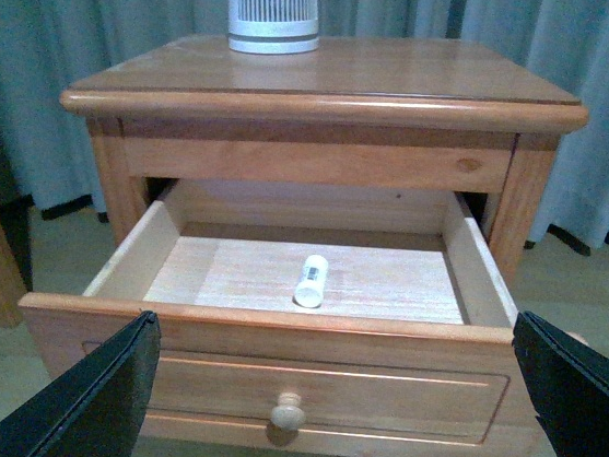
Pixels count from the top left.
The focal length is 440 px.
quick q: the drawer near x=223, y=324 farther from cam than the white-and-grey ribbed cylinder near x=273, y=8?
no
Given the medicine bottle near x=311, y=280 and the small round knob near x=288, y=410, return the one closer to the camera.
the small round knob
Pixel x=567, y=429: more than 0.2 m from the lens or not?
no
does the camera sit more than 0.05 m from pixel x=582, y=402
yes
Pixel x=219, y=122 closer than 0.87 m to the lens?
yes
What's the as-the-crow-flies distance from pixel x=296, y=343 to the medicine bottle near x=311, y=280? Give it in m. Roughly is fine.
0.19 m
From where this photo was taken, how far away is pixel x=519, y=1? Give it in m. Roughly is fine.
0.86 m
